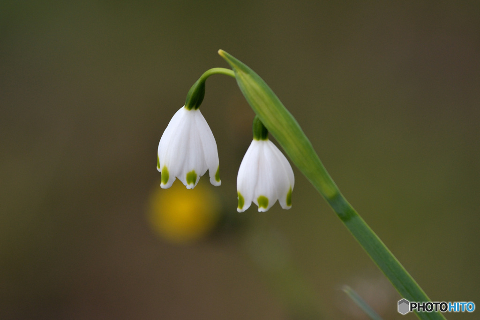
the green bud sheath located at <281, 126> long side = 3.6 centimeters
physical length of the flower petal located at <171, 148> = 1.8 centimeters
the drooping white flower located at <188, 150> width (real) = 1.3 centimeters
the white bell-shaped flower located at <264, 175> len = 2.0 centimeters
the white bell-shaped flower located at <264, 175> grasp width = 1.2 centimeters
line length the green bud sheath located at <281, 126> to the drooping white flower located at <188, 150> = 2.4 centimeters
